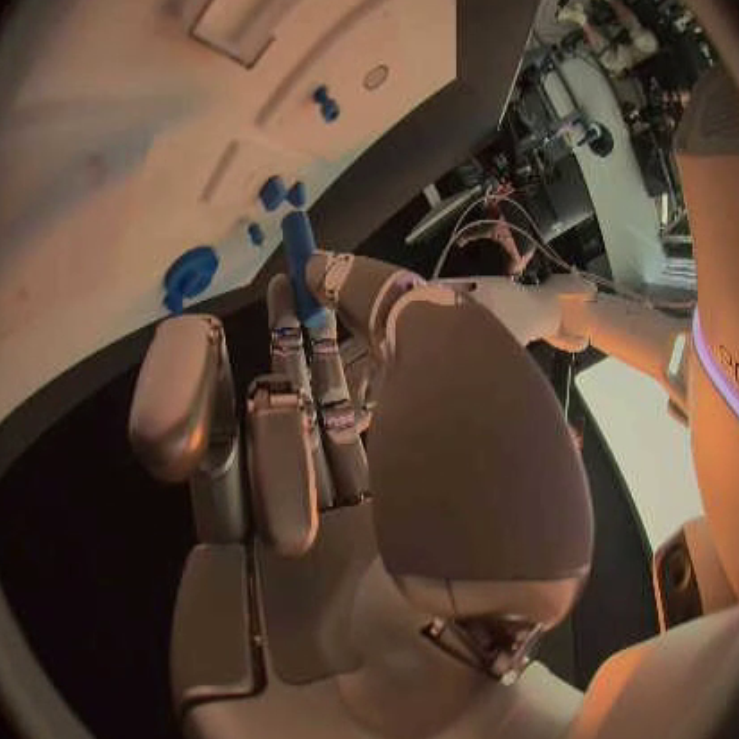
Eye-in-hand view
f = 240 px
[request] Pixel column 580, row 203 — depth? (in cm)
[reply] Roughly 91.1 cm.
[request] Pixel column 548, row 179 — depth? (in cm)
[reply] Roughly 93.9 cm.
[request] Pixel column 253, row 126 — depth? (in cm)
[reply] Roughly 12.4 cm.
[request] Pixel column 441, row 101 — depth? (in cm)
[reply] Roughly 22.3 cm.
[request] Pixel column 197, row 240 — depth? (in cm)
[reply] Roughly 18.7 cm.
